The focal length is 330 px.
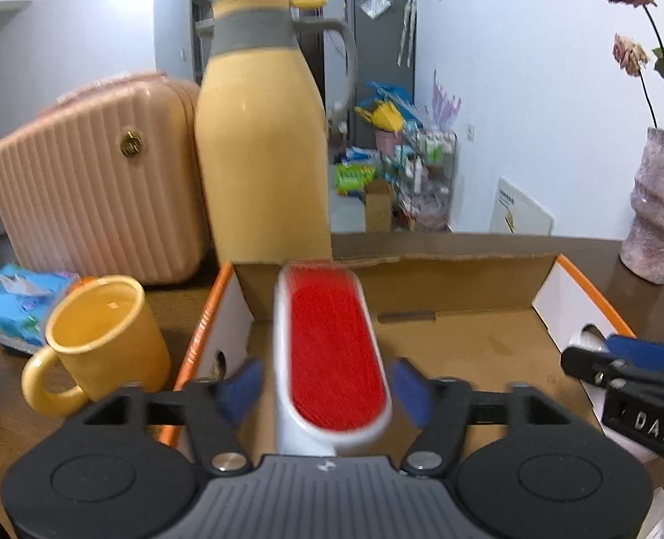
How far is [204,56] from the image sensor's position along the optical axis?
2.928 metres

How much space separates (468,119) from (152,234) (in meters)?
1.701

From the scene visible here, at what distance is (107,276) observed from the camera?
13.30 inches

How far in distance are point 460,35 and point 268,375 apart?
6.458 ft

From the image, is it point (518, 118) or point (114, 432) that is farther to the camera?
point (518, 118)

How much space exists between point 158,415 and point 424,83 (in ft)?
8.592

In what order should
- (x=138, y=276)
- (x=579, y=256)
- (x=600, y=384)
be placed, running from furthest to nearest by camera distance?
(x=579, y=256), (x=138, y=276), (x=600, y=384)

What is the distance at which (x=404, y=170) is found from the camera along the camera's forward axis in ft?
6.685

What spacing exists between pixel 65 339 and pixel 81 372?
0.047 m

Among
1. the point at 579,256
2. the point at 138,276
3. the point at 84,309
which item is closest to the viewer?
the point at 84,309

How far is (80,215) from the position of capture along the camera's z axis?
0.957 feet

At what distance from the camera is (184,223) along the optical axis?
1.049 feet

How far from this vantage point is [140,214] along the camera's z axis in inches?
11.89

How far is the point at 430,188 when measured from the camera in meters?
1.898

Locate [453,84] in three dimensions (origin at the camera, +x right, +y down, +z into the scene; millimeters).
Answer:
(714, -1099, 1662)

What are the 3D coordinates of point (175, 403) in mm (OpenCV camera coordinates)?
(-47, 40, 86)

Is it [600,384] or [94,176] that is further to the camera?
[94,176]

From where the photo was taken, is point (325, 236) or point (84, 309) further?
point (325, 236)

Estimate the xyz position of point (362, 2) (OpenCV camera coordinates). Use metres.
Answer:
(0.248, -2.157, 2.047)

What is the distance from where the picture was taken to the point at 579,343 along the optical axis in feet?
0.783

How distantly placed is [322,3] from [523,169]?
1136 millimetres

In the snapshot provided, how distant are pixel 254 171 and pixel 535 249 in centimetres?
40.2

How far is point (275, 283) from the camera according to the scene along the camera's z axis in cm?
29.0
